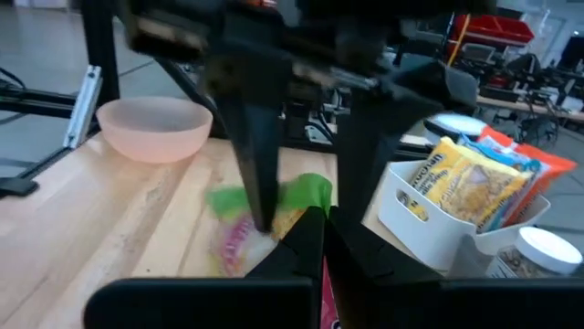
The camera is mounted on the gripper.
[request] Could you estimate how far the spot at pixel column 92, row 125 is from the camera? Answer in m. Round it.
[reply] 0.52 meters
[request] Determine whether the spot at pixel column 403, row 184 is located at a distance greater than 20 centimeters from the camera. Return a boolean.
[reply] true
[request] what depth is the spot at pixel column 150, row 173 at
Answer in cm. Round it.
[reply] 45 centimeters
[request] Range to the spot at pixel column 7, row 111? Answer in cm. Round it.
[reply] 56 centimeters
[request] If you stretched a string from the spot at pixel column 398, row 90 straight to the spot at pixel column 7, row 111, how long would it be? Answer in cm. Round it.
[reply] 73 centimeters
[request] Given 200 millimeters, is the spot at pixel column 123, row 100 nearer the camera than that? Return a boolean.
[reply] false
